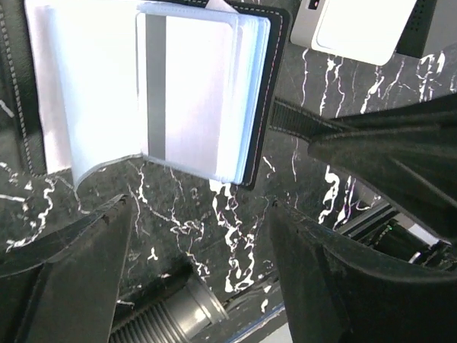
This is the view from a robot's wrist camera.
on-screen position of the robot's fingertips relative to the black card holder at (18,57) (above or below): below
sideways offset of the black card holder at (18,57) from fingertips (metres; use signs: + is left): +0.09
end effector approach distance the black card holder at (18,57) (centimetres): 6
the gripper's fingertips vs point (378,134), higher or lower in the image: lower
